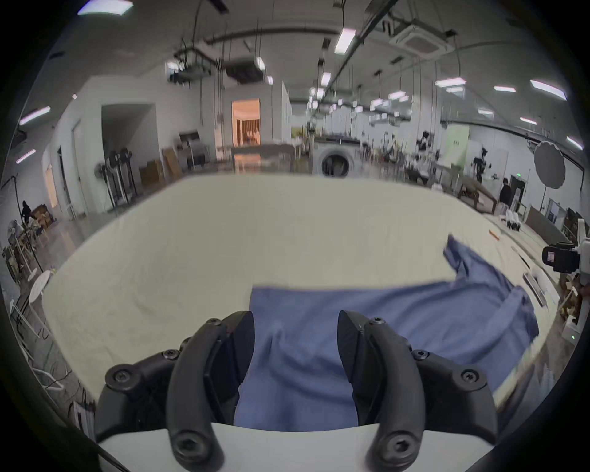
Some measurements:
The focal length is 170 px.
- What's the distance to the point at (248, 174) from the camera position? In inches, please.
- 39.6 inches
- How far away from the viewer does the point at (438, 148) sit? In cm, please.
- 484.6 centimetres
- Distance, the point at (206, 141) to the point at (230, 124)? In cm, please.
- 115.6 centimetres
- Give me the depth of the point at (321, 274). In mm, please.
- 316 millimetres
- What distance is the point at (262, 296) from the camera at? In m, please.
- 0.267 metres
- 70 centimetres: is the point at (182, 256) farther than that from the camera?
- no
